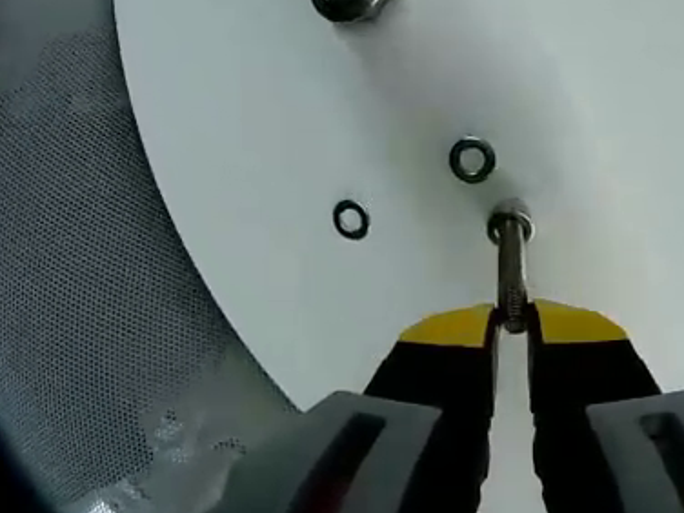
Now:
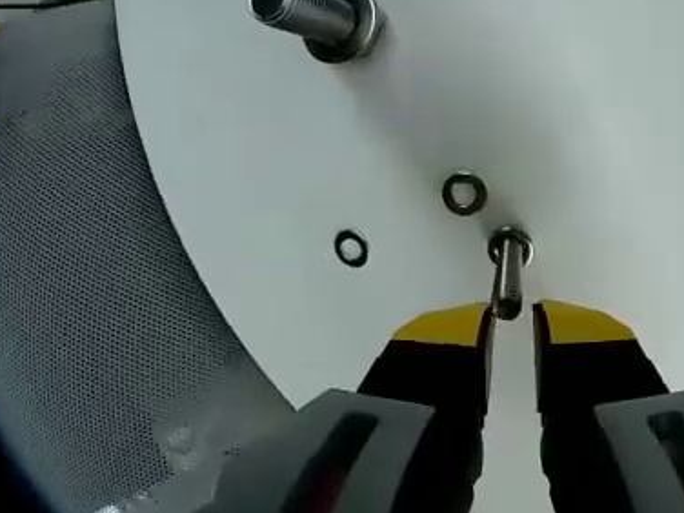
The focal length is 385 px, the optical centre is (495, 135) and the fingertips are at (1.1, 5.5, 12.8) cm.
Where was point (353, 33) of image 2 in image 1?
out of view
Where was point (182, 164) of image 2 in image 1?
[177, 133]
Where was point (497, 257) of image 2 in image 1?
[498, 239]
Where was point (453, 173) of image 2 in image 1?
[461, 138]
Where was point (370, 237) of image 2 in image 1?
[371, 207]
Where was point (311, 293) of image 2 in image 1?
[308, 270]
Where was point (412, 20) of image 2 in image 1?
out of view
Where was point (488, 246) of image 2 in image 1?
[487, 226]
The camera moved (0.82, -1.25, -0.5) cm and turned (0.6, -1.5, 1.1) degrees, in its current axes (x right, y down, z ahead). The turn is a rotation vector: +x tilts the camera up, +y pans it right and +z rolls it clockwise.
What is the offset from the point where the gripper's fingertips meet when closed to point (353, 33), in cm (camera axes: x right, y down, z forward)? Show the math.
In image 1: out of view, so can't triangulate
Depth ≈ 14.9 cm
Right of the camera ≈ -5.9 cm
Down from the camera ≈ -4.2 cm
Offset = (right, down, depth) - fingertips = (-5.9, -4.2, 14.9) - (1.1, 5.5, 12.8) = (-7.0, -9.7, 2.1) cm
Between the fingers? no
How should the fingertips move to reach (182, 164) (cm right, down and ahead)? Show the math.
In image 1: (177, 133)
Lens distortion: too large to triangulate
Depth ≈ 18.0 cm
Right of the camera ≈ -19.4 cm
Down from the camera ≈ 1.8 cm
Offset = (right, down, depth) - fingertips = (-19.4, 1.8, 18.0) - (1.1, 5.5, 12.8) = (-20.5, -3.7, 5.2) cm
Between the fingers? no
